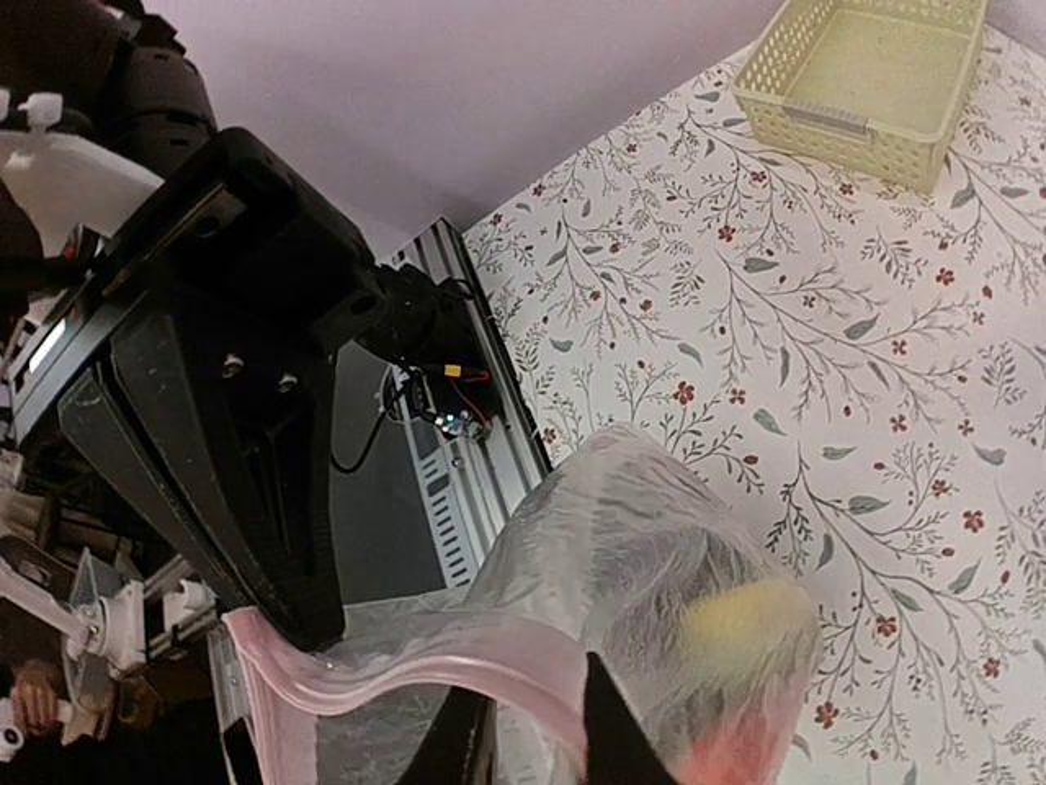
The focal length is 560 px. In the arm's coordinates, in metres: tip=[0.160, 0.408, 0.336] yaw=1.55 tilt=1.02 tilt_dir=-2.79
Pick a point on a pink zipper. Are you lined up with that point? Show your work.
Pink zipper: pixel (352, 684)
Going straight down, the gripper lands at: (763, 642)
Error right in the image ≈ -0.030 m
Error up in the image ≈ -0.003 m
Image right, in the arm's axes = (cos(yaw), sin(yaw)) = (cos(1.55), sin(1.55)) = (0.021, 1.000)
Image up, in the arm's axes = (-sin(yaw), cos(yaw)) = (-1.000, 0.021)
Move = error right × image right + error up × image up = -0.030 × (0.021, 1.000) + (-0.003) × (-1.000, 0.021) = (0.002, -0.030) m
Goal = tip + move = (0.160, 0.408) + (0.002, -0.030) = (0.162, 0.378) m
Distance to move = √(0.002² + (-0.030)²) = 0.030 m
Lined up (within 0.02 m)? 0.030 ≥ 0.02, so no
